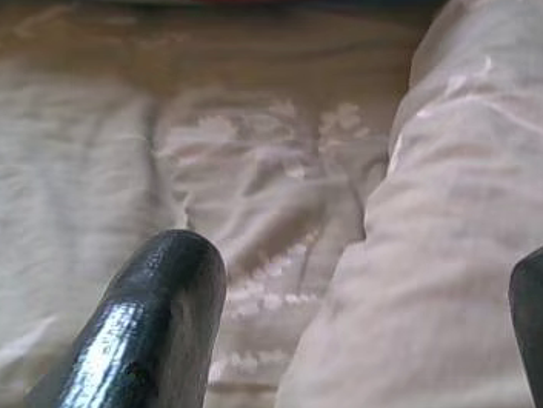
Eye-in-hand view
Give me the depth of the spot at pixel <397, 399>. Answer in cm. 23.6
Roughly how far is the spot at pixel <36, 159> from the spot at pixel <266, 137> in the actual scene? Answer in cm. 17.6
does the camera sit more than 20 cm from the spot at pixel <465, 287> yes
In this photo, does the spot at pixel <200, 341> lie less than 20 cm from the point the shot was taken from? yes
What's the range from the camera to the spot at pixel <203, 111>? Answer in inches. 21.0
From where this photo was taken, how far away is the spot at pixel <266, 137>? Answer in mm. 519
